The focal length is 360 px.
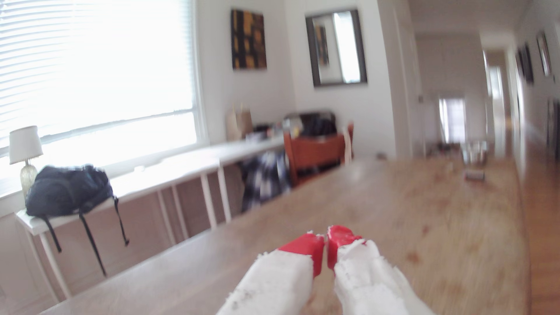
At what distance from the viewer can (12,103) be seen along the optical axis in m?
0.776
